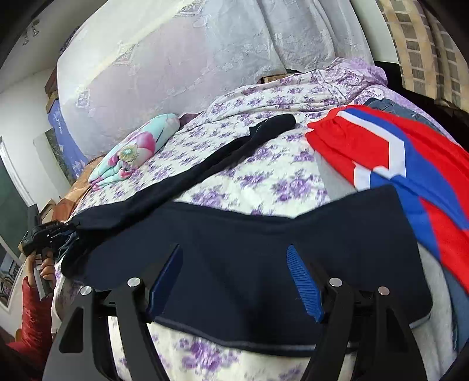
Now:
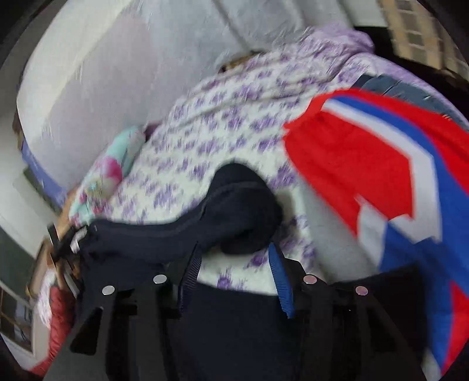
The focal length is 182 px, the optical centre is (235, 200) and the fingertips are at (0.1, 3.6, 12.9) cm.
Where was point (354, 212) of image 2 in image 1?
[351, 169]
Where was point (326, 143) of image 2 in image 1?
[336, 134]
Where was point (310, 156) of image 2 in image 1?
[325, 142]
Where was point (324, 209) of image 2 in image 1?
[332, 169]
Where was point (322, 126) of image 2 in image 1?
[335, 126]
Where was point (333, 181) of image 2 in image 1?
[339, 154]
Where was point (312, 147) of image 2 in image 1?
[326, 137]
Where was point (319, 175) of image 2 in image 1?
[330, 152]
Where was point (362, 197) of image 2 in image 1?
[357, 161]
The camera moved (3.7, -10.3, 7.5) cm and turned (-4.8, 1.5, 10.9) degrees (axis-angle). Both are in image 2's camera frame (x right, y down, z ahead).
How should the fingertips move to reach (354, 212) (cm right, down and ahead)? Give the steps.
Match in image 1: (351, 169)
Lens distortion: too large to triangulate
Estimated depth ≈ 14.1 cm
Right of the camera ≈ 10.9 cm
Down from the camera ≈ 1.2 cm
Offset = (right, down, depth) − fingertips = (10.9, 1.2, 14.1) − (0.1, 3.6, 12.9) = (10.8, -2.4, 1.2) cm
Is that point where the fingertips would close? no
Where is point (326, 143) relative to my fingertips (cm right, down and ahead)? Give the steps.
Match in image 1: (336, 134)
Lens distortion: too large to triangulate
Estimated depth ≈ 19.1 cm
Right of the camera ≈ 10.9 cm
Down from the camera ≈ -6.9 cm
Offset = (right, down, depth) − fingertips = (10.9, -6.9, 19.1) − (0.1, 3.6, 12.9) = (10.8, -10.5, 6.2) cm
Is that point where the fingertips would close? no
